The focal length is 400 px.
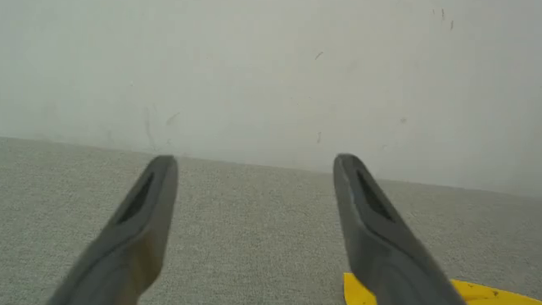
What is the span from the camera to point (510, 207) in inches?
19.12

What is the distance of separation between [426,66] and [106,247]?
59.0cm

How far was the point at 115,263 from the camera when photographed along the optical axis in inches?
2.93

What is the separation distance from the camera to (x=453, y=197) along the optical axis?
486 mm

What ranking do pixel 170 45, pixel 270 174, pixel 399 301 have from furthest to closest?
pixel 170 45
pixel 270 174
pixel 399 301

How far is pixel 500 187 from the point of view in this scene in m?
0.697

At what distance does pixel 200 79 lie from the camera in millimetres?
580

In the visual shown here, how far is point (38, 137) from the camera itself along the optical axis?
610mm

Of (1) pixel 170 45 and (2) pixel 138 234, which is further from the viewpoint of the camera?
(1) pixel 170 45

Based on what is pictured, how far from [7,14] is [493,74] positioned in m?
0.702

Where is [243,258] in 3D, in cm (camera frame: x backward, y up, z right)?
(-32.6, -8.3, -2.1)

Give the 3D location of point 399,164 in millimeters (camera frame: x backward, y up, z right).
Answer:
(-665, -20, 212)

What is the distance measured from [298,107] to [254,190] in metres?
0.219

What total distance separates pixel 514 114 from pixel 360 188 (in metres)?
0.658

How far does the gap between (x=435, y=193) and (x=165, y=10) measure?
1.375 feet

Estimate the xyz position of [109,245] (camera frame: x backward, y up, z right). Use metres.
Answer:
(-0.077, -0.017, -0.030)

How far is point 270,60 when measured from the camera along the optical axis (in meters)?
0.571

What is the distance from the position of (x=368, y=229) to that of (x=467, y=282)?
12.25 inches

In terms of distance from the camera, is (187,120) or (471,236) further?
(187,120)

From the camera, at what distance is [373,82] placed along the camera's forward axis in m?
0.595

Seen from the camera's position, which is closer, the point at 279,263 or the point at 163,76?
the point at 279,263

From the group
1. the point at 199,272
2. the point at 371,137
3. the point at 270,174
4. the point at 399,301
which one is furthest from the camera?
the point at 371,137

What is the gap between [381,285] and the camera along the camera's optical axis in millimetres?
76
